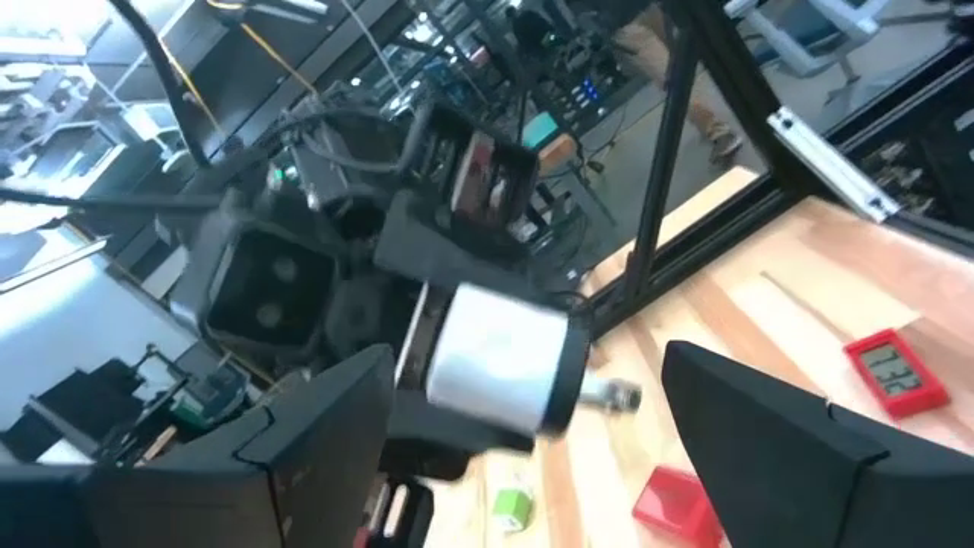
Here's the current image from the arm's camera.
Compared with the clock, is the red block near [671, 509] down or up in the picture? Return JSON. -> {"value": "down"}
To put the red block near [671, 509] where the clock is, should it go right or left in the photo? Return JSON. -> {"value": "right"}
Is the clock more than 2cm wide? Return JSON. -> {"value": true}
